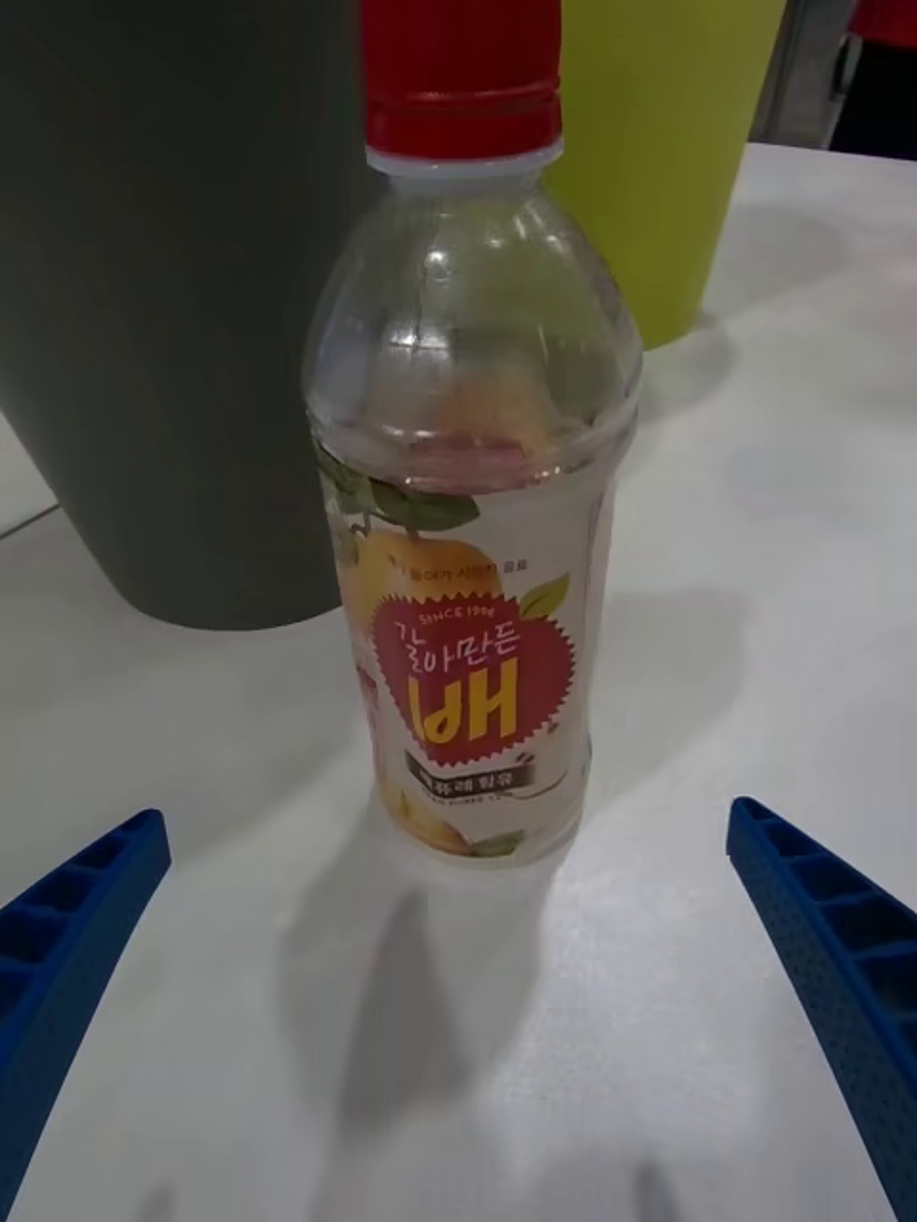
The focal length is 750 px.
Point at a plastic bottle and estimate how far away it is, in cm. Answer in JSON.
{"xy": [469, 459], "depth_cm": 12.9}
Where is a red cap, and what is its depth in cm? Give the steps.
Pixel: (463, 77)
Endpoints: (365, 82), (558, 82)
Size in the image = 558 - 365 = 193 px
Physical size ~ 2.9 cm
Distance from the camera = focal length * physical size / size in the image = 750 * 2.9 / 193 = 11.3 cm
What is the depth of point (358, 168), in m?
0.209
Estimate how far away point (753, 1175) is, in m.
0.173
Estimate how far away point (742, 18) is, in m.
0.359
